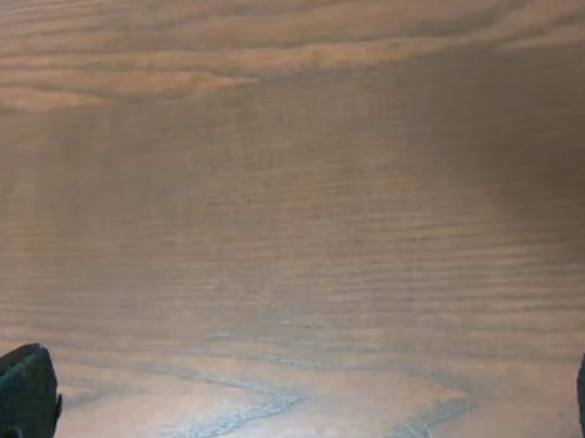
Which sits closer to the camera, point [559, 244] or point [255, 251], in this frame?
Answer:
Comparing point [559, 244] with point [255, 251], the nearer to the camera is point [559, 244].
Which sits closer to the camera, point [191, 385] or point [12, 233], in this frame?
Answer:
Comparing point [191, 385] with point [12, 233], the nearer to the camera is point [191, 385].
Which sits closer to the camera, point [412, 324] or point [122, 77], in this frame?
Answer:
Comparing point [412, 324] with point [122, 77], the nearer to the camera is point [412, 324].
How much is the distance from point [559, 244] to point [255, 251]? Roughly is fine.
Answer:
Going straight from point [559, 244] to point [255, 251] covers 155 millimetres.
In this picture, how far from the camera is point [172, 213]? Roughly is fine.
Answer:
The camera is separated from point [172, 213] by 321 millimetres.
Quick check: how far is point [122, 77] from point [412, 324]? Roughly is fine.
Answer:
The distance of point [122, 77] from point [412, 324] is about 242 millimetres.
How far are point [172, 213] and point [12, 233] from each other? Roughly is fine.
Answer:
The distance from point [172, 213] to point [12, 233] is 113 millimetres.
